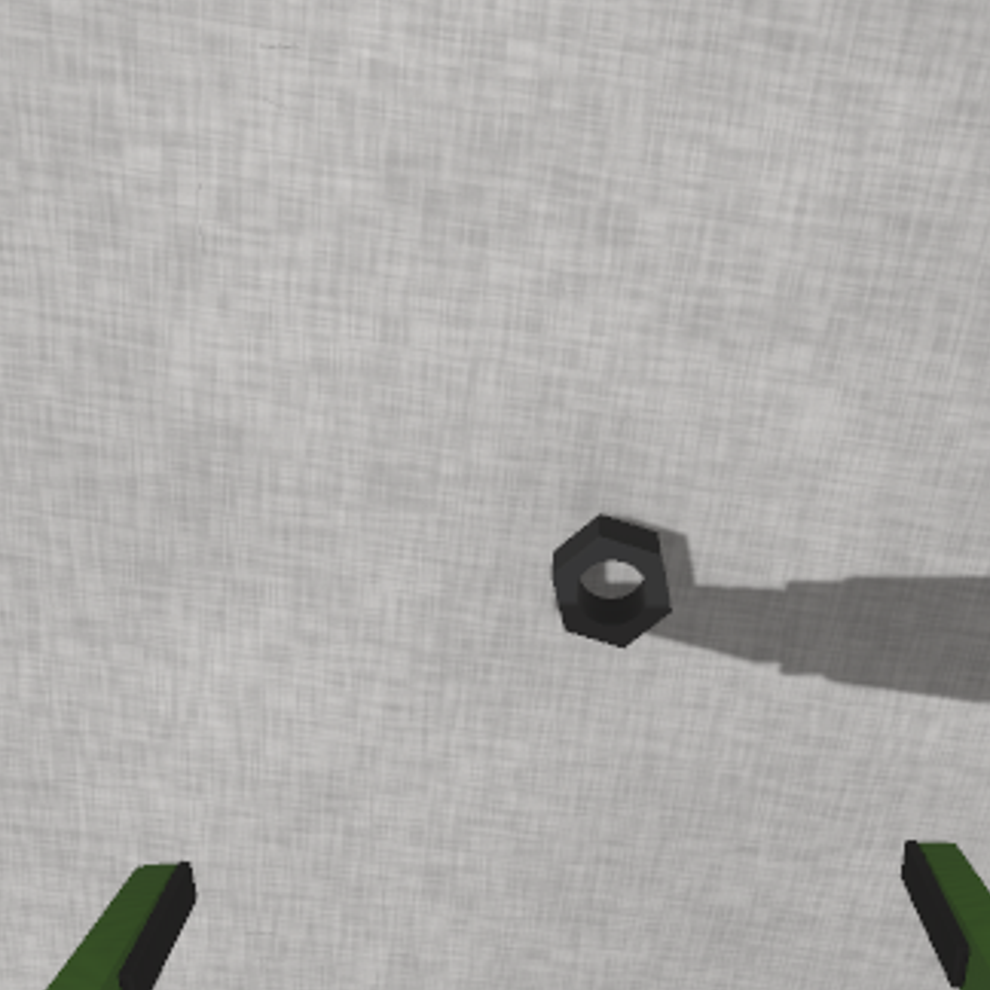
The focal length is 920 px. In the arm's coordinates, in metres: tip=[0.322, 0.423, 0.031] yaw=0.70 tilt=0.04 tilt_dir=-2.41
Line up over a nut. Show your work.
Nut: pixel (600, 609)
Spot straight below the gripper: (572, 591)
Offset right in the picture: about 0.006 m
Offset up in the picture: about -0.008 m
Picture right, in the arm's axes = (cos(yaw), sin(yaw)) = (cos(0.70), sin(0.70)) = (0.765, 0.644)
Picture up, in the arm's axes = (-sin(yaw), cos(yaw)) = (-0.644, 0.765)
Move = offset right * picture right + offset up * picture up = 0.006 * (0.765, 0.644) + (-0.008) * (-0.644, 0.765) = (0.010, -0.002) m
New position = tip + move = (0.322, 0.423) + (0.010, -0.002) = (0.332, 0.421) m
Length of the move = sqrt(0.010^2 + (-0.002)^2) = 0.010 m
Lined up to begin with (within 0.02 m)? 0.010 < 0.02, so yes
